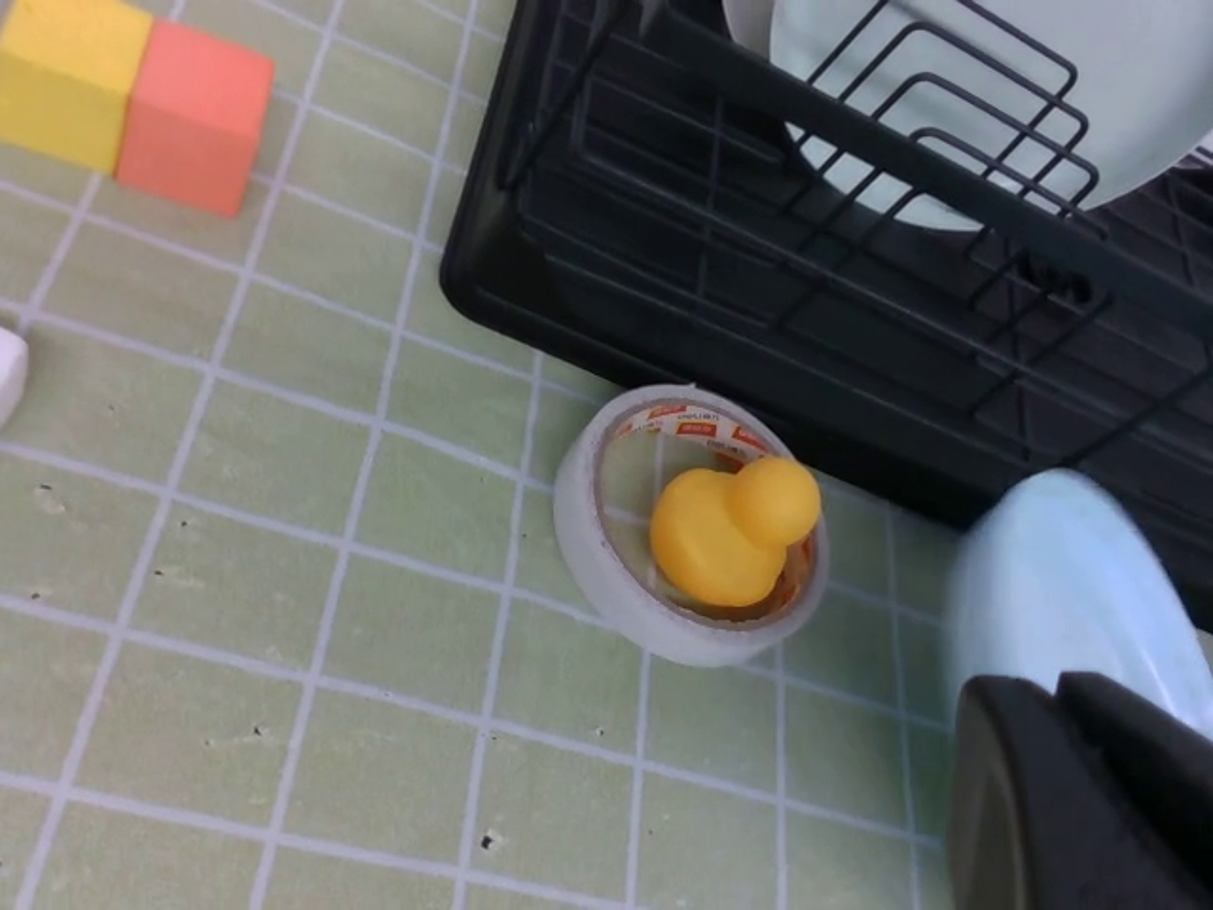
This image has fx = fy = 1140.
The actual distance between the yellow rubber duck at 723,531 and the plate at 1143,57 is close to 10.7 inches.
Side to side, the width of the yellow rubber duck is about 1.7 inches.
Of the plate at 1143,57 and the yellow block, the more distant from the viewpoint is the plate.
